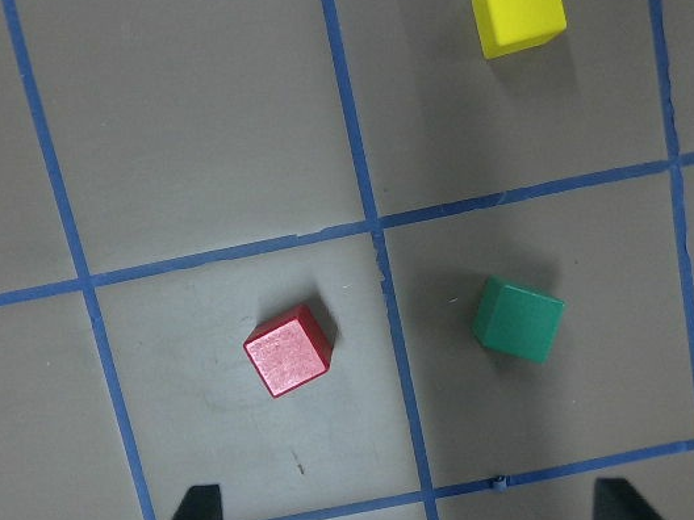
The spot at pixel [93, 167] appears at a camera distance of 485 mm.
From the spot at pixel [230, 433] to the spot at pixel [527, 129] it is 347 mm.
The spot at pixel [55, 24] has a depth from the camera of 472 mm.
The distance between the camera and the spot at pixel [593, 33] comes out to 467 mm.
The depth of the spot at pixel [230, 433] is 512 mm.
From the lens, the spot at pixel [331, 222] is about 488 mm away.
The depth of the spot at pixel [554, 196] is 483 mm.
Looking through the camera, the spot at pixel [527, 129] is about 477 mm away.
